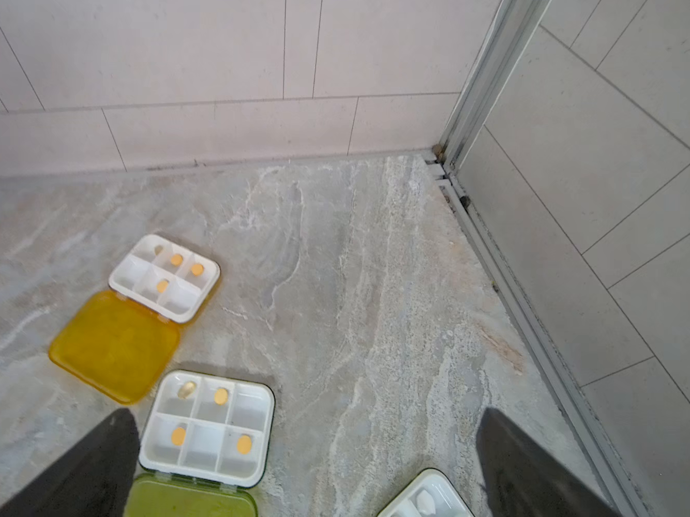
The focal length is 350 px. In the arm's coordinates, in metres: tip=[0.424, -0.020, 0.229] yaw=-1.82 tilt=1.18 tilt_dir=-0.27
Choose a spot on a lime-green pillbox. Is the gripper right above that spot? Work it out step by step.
Lime-green pillbox: pixel (206, 428)
Going straight down, the gripper lands at: (289, 502)
Error right in the image ≈ -0.068 m
Error up in the image ≈ 0.045 m
Image right, in the arm's axes = (cos(yaw), sin(yaw)) = (cos(-1.82), sin(-1.82)) = (-0.247, -0.969)
Image up, in the arm's axes = (-sin(yaw), cos(yaw)) = (0.969, -0.247)
Move = error right · image right + error up · image up = -0.068 · (-0.247, -0.969) + 0.045 · (0.969, -0.247) = (0.060, 0.055) m
Target = tip + move = (0.424, -0.020) + (0.060, 0.055) = (0.484, 0.035) m
Distance to move = √(0.060² + 0.055²) = 0.081 m
Lined up (within 0.02 m)? 0.081 ≥ 0.02, so no
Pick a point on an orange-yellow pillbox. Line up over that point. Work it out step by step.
Orange-yellow pillbox: pixel (141, 321)
Going straight down, the gripper lands at: (289, 502)
Error right in the image ≈ -0.141 m
Error up in the image ≈ 0.125 m
Image right, in the arm's axes = (cos(yaw), sin(yaw)) = (cos(-1.82), sin(-1.82)) = (-0.247, -0.969)
Image up, in the arm's axes = (-sin(yaw), cos(yaw)) = (0.969, -0.247)
Move = error right · image right + error up · image up = -0.141 · (-0.247, -0.969) + 0.125 · (0.969, -0.247) = (0.156, 0.106) m
Target = tip + move = (0.424, -0.020) + (0.156, 0.106) = (0.580, 0.086) m
Distance to move = √(0.156² + 0.106²) = 0.189 m
Already lined up (within 0.02 m)? 0.189 ≥ 0.02, so no
